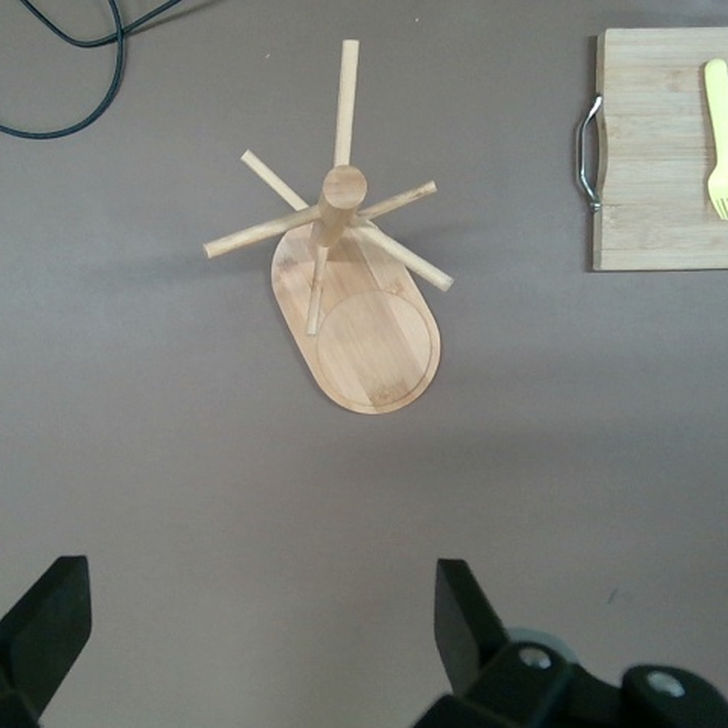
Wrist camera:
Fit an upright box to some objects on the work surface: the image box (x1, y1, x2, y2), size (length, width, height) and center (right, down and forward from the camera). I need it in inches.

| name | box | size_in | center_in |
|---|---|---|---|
| wooden mug rack | [203, 39, 453, 414] | [9.9, 6.5, 11.4] | [0.1, -2.5, 18.7] |

